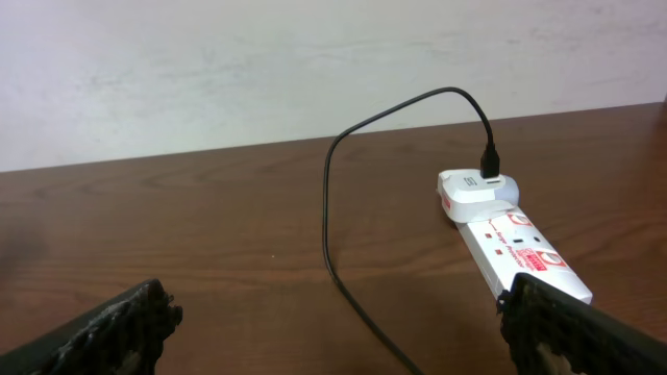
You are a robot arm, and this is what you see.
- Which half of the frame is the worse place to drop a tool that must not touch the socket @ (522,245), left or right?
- Right
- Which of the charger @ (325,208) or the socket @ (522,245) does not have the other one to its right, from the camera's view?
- The socket
